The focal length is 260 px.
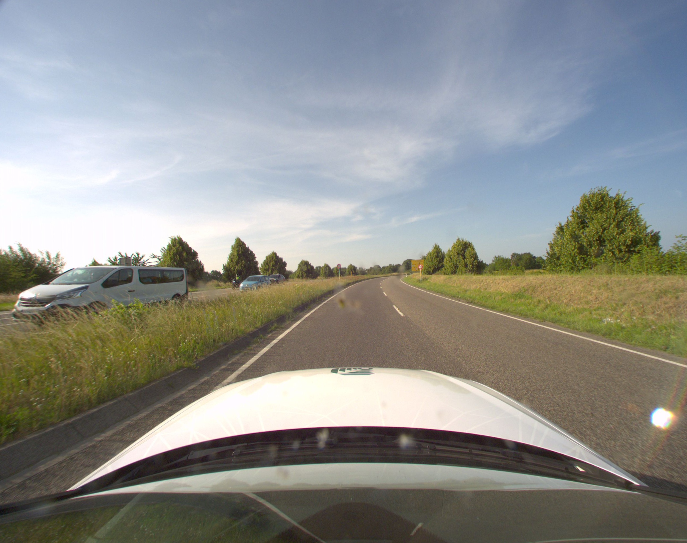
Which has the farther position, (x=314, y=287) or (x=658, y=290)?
(x=314, y=287)

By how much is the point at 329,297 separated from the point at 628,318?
45.0 feet

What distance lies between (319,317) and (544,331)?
6.66 metres

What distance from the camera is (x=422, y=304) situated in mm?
12898

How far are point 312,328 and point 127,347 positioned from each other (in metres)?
4.17

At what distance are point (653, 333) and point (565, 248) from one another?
42.7ft

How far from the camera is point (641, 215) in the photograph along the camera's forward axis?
1479 centimetres

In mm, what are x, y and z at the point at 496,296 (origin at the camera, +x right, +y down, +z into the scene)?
(7909, 1376, 13688)

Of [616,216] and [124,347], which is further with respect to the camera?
[616,216]

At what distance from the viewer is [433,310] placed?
1063 cm

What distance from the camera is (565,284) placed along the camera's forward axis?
421 inches

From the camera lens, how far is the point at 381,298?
16307 millimetres

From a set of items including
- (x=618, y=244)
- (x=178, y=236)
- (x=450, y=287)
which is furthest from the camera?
(x=178, y=236)

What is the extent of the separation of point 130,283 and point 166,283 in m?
1.94

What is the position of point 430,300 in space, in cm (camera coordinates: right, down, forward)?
(461, 172, 1450)

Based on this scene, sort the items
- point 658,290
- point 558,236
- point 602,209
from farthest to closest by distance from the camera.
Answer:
1. point 558,236
2. point 602,209
3. point 658,290

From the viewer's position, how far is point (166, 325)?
4.90 meters

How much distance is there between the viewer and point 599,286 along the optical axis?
923 cm

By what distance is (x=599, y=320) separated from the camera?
7.33 m

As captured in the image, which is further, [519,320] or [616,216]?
[616,216]

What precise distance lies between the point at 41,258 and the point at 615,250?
61.6 metres

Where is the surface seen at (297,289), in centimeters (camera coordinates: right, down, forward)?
(-301, 111, 1515)

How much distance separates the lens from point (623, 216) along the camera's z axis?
600 inches
